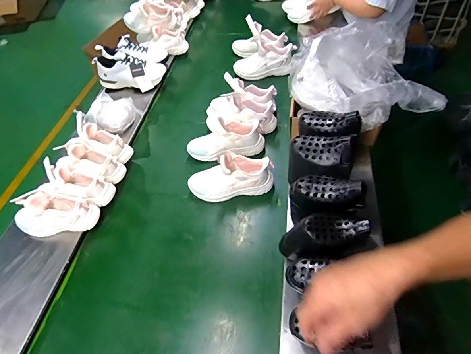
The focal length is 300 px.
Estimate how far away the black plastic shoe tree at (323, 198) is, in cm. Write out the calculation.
Edge pixels: (290, 201), (365, 184)
True size across the view ≈ 17.2 cm
Size in the image = √((365 - 290)² + (201 - 184)²) = 77 px
Depth = focal length × true size / size in the image = 300 × 17.2 / 77 = 67.0 cm
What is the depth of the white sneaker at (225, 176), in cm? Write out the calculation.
Edge pixels: (187, 182), (274, 166)
True size across the view ≈ 26.1 cm
Size in the image = √((274 - 187)² + (182 - 166)²) = 88 px
Depth = focal length × true size / size in the image = 300 × 26.1 / 88 = 89.0 cm
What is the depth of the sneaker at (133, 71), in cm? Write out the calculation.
Edge pixels: (91, 63), (166, 72)
True size across the view ≈ 31.5 cm
Size in the image = √((166 - 91)² + (72 - 63)²) = 76 px
Depth = focal length × true size / size in the image = 300 × 31.5 / 76 = 124.3 cm
